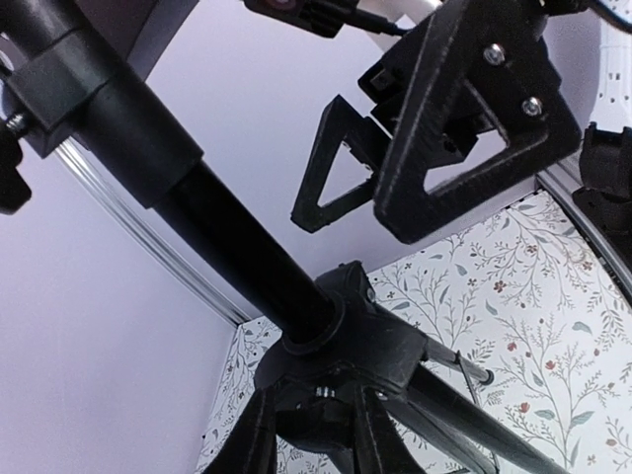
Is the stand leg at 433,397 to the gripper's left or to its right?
Right.
